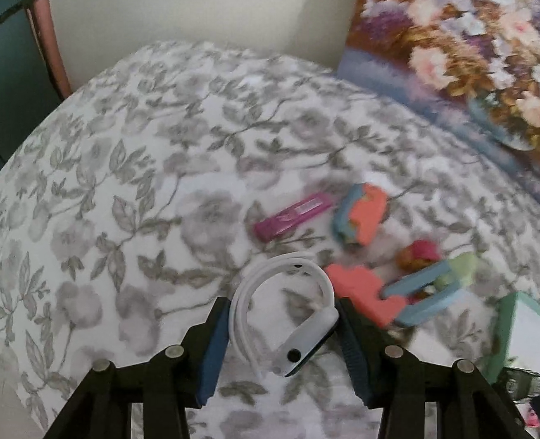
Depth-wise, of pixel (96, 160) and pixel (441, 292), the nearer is pixel (441, 292).
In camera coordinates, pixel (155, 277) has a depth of 209 millimetres.
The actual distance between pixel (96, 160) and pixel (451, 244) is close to 459 millimetres.
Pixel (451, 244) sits 238 millimetres from the camera.
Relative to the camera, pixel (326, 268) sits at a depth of 203 millimetres.
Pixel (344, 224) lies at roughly 226 millimetres from the camera.
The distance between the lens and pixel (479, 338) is 183 millimetres.
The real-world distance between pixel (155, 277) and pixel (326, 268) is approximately 152 millimetres.
